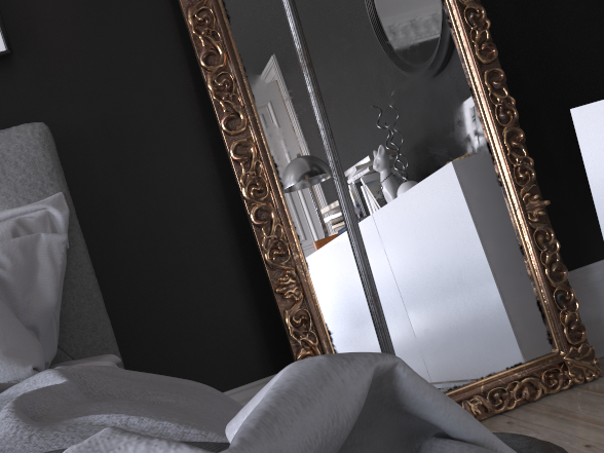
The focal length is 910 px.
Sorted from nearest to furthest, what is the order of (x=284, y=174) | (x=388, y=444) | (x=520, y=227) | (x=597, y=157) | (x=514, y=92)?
(x=388, y=444) < (x=597, y=157) < (x=284, y=174) < (x=520, y=227) < (x=514, y=92)

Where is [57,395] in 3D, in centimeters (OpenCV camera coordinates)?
(-39, 27, 140)

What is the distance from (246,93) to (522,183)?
98cm

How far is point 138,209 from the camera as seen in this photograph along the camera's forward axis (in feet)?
9.39

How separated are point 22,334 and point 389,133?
4.62 ft

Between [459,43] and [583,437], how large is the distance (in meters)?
1.33

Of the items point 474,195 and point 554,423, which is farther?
point 474,195

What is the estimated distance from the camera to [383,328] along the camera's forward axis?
2.36 meters

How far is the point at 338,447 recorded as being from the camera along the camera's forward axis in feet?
2.21

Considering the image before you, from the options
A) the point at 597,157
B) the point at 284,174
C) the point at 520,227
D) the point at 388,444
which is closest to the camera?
the point at 388,444

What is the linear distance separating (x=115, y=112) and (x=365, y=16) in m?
0.86

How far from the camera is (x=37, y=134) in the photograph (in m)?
2.63

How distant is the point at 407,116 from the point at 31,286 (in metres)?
1.37

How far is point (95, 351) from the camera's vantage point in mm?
2641

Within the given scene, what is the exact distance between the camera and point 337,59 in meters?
2.97

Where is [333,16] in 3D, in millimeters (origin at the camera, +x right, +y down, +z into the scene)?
(98, -669, 2986)

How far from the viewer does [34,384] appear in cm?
156

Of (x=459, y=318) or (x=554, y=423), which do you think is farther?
(x=459, y=318)

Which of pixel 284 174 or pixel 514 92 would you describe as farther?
pixel 514 92

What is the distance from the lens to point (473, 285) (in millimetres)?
3007

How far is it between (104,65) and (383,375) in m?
2.32

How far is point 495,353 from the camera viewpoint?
9.84 ft

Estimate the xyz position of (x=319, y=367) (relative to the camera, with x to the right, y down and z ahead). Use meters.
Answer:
(0.01, 0.10, 0.68)
